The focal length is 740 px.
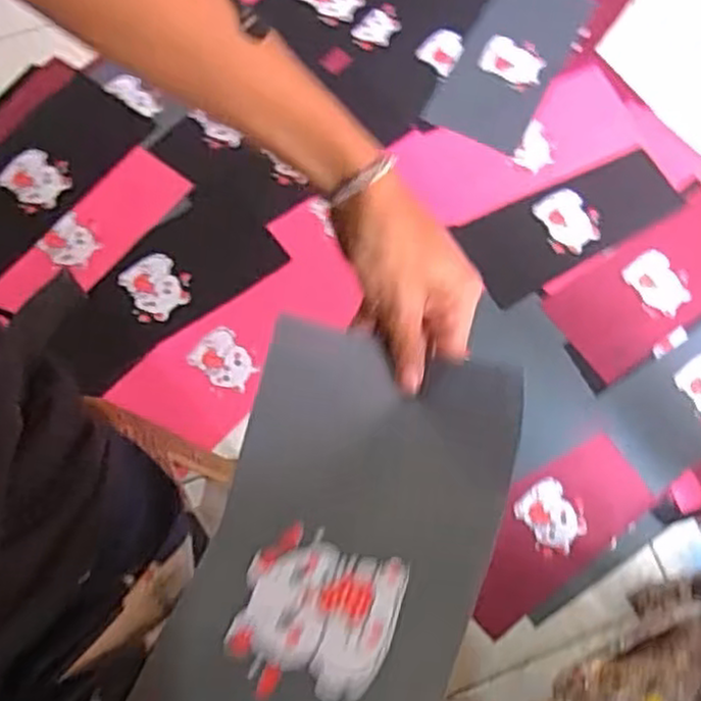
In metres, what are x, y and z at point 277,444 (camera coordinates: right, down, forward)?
(-0.042, 0.060, 0.462)

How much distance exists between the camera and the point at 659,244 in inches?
44.82

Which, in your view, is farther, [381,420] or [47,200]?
[47,200]

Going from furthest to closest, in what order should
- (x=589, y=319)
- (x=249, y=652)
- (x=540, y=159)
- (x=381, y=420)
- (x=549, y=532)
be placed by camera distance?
1. (x=540, y=159)
2. (x=589, y=319)
3. (x=549, y=532)
4. (x=381, y=420)
5. (x=249, y=652)

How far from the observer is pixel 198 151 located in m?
1.259

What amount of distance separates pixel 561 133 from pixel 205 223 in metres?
0.583

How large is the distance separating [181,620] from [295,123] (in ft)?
0.916

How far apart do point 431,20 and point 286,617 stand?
1160 mm

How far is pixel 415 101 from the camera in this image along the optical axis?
129.0 cm

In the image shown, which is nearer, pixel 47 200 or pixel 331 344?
pixel 331 344

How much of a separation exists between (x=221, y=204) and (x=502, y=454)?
0.887m

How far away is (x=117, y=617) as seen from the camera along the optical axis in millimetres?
416

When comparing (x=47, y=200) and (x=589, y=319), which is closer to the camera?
(x=589, y=319)

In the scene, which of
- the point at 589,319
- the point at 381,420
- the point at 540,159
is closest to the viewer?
the point at 381,420

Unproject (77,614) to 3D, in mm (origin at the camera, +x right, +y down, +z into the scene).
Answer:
(-145, 145, 412)

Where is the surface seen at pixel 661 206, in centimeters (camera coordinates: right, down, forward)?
(50.1, -22.6, 116.5)

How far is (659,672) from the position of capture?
0.344 m

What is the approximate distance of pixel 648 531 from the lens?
96.8 cm

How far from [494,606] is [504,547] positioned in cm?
8.3

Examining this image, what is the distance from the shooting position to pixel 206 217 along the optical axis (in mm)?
1215

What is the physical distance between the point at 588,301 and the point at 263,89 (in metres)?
0.824

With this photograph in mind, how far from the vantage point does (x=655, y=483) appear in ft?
3.256

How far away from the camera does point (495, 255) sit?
3.793 feet
